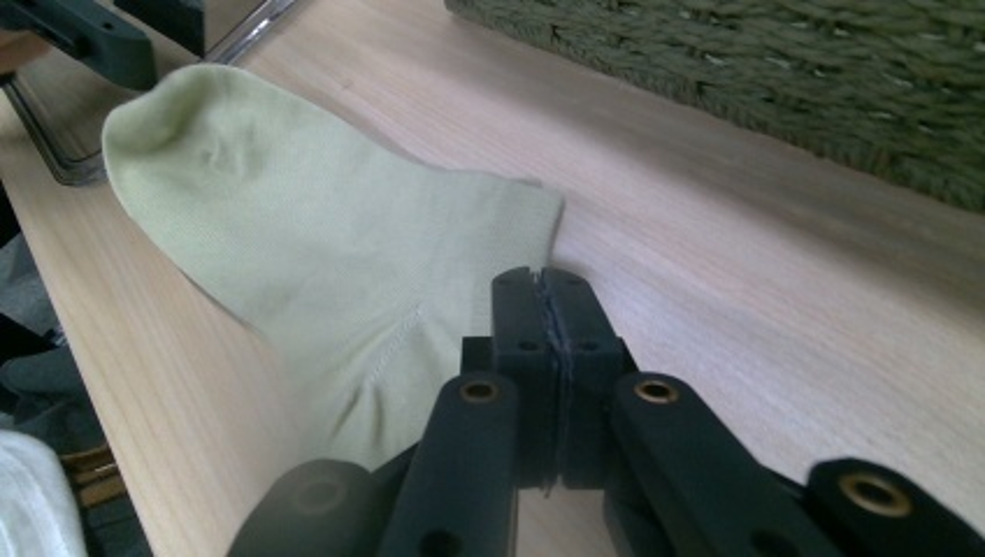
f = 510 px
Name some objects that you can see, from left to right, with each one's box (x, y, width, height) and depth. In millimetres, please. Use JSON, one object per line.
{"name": "pale green sock", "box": [102, 65, 460, 401], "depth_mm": 165}
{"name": "green woven basket", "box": [446, 0, 539, 211], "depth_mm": 106}

